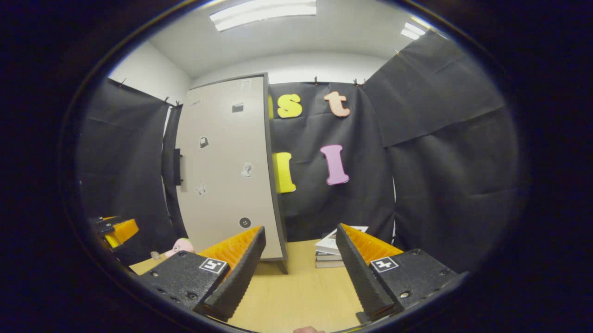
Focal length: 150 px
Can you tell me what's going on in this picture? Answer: A two-jawed gripper with orange and black parts faces a tall light grey cabinet on a wooden surface, with colorful letters hanging on black fabric behind it and a small stack of books or boxes nearby.
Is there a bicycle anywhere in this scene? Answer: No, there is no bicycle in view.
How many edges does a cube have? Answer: A cube has twelve edges.
How far does the cabinet at <227, 171> lie from the point of view of this shot? Give it in m. No need to be exact. Answer: roughly 0.43 m
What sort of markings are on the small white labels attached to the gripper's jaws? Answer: They have black squares with white symbols inside them.
